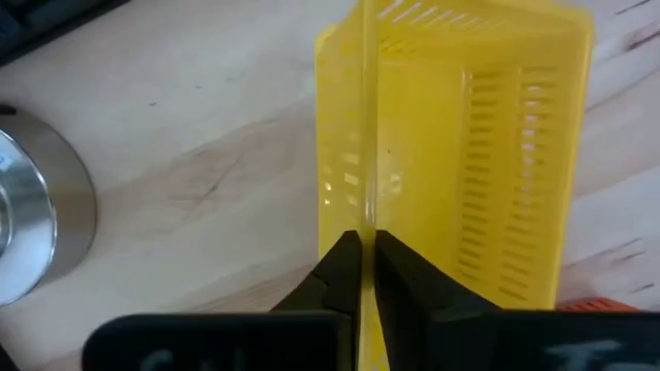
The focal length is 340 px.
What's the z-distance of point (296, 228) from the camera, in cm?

23.1 cm.

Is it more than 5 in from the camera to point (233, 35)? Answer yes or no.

Yes.

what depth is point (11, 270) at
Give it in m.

0.203 m.

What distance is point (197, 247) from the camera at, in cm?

23.5 cm.

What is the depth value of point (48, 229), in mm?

198 mm.

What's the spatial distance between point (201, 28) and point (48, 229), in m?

0.152 m.

